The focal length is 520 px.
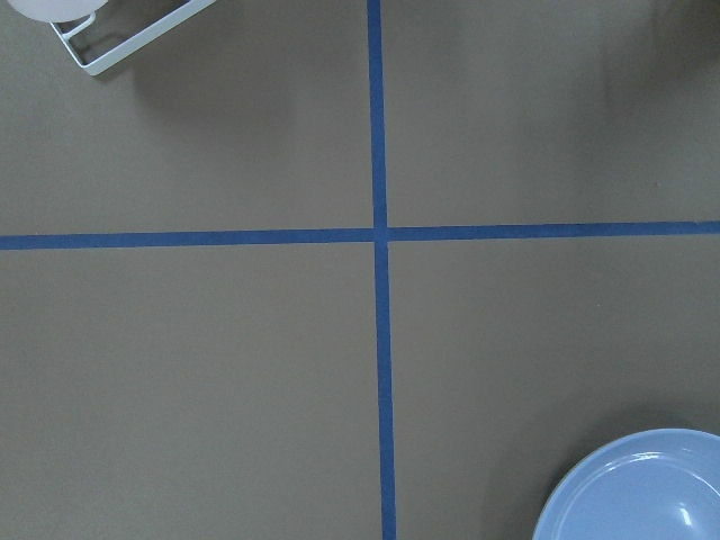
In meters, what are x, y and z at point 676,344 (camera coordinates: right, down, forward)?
(0.231, 0.052, 0.381)

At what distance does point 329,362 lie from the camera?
0.373 meters

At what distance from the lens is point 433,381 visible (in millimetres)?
375

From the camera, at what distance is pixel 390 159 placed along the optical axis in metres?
0.380

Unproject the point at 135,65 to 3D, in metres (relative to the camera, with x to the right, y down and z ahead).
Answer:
(-0.163, -0.150, 0.378)

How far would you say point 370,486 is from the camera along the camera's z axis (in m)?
0.370

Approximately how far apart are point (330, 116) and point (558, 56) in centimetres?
17.5

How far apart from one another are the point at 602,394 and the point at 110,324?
35.5 cm

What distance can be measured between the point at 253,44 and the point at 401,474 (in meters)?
0.327

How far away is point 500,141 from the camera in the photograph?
1.258ft

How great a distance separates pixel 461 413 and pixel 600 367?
0.106 metres

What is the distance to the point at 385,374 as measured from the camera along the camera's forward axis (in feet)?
1.226

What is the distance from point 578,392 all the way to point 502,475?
8.1 centimetres

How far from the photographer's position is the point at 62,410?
1.202 feet

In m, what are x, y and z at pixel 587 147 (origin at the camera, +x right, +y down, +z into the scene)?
(0.167, -0.092, 0.385)

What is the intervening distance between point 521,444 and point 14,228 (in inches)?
15.48

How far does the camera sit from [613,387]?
0.378 m

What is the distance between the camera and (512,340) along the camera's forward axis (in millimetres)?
378
